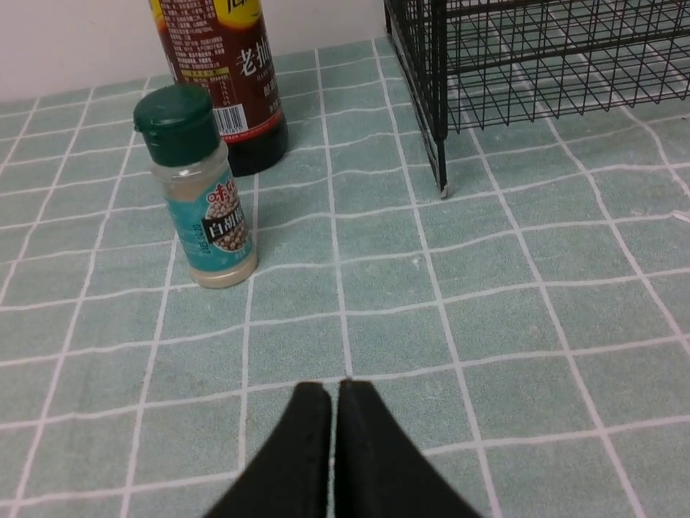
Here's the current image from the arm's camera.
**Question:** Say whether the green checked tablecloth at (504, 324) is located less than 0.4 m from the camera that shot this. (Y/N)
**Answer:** Y.

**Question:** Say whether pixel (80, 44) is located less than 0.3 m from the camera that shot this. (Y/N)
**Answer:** N.

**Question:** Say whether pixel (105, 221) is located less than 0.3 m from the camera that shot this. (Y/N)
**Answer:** N.

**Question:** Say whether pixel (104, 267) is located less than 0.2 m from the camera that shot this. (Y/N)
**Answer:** N.

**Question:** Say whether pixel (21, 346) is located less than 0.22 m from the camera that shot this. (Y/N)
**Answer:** N.

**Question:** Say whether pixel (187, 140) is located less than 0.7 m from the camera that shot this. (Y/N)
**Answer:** Y.

